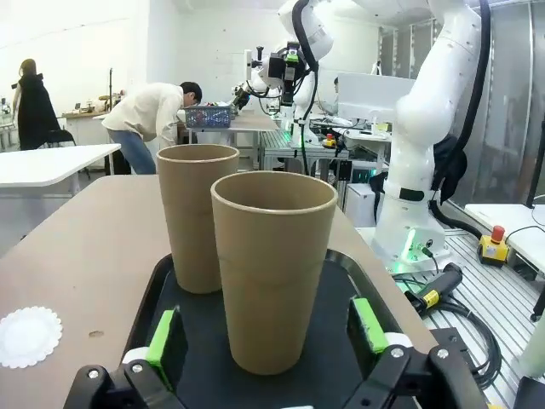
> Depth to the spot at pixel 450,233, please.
86 cm
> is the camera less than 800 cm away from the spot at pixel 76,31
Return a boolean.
true
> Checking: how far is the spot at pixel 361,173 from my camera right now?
268 cm
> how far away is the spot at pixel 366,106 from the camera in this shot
201 cm
